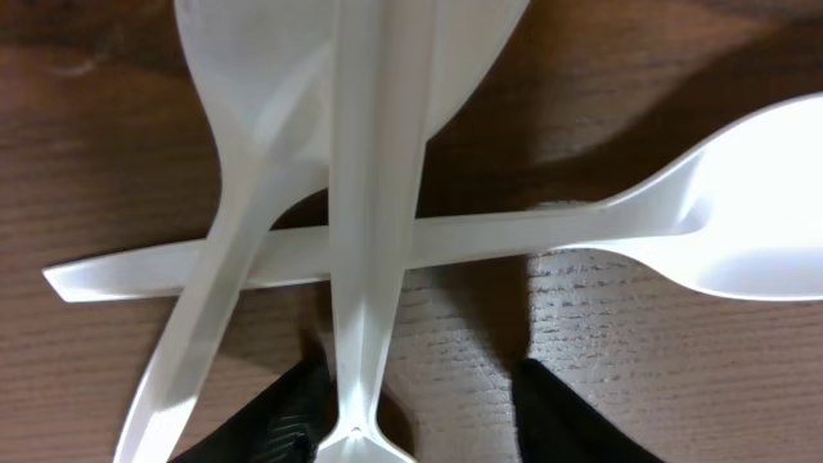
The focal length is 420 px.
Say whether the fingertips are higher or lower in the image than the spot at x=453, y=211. lower
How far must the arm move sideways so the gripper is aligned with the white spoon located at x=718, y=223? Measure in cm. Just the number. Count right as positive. 5
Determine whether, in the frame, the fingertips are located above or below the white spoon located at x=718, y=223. below
